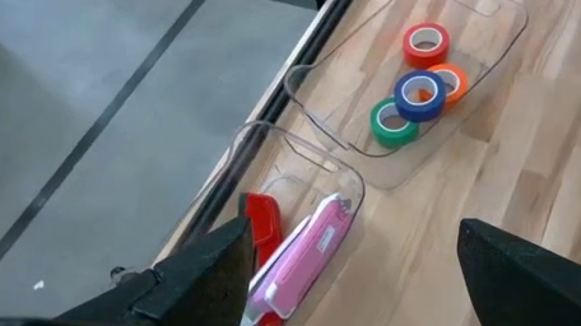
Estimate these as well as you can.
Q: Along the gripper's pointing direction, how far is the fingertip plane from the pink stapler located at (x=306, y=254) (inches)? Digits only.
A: 9.8
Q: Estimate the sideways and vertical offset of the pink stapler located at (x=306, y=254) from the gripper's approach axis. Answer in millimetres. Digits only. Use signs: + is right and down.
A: [-24, 153]
